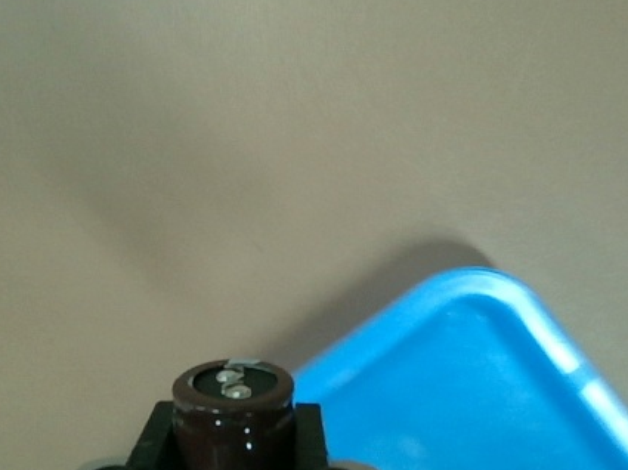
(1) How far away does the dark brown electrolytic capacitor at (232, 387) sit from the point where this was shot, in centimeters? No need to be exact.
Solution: Estimated at 13 cm.
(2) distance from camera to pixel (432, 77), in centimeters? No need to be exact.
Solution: It's roughly 29 cm from the lens.
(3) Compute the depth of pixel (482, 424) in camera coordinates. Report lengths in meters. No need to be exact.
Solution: Its depth is about 0.31 m.
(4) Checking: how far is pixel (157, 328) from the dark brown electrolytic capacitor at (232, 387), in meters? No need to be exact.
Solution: I get 0.19 m.
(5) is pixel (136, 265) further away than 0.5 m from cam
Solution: Nope.
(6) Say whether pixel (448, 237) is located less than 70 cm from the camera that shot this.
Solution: Yep.
